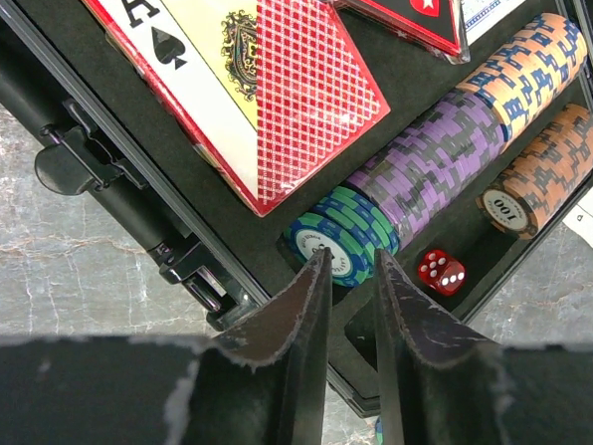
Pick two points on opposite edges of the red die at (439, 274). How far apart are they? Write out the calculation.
Actual size: about 1.8 cm
Edge pixels: (432, 286), (452, 257)
Size in the image = sqrt((452 - 432)^2 + (286 - 257)^2) = 35 px
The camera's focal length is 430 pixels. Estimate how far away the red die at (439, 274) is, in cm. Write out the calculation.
Distance from the camera = focal length * actual size / size in the image = 430 * 1.8 / 35 = 22.1 cm
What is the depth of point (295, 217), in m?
0.164
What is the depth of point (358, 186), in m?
0.168
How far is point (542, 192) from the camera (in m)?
0.209
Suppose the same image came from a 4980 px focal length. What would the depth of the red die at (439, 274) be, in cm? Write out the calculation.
Distance from the camera = focal length * actual size / size in the image = 4980 * 1.8 / 35 = 256.1 cm
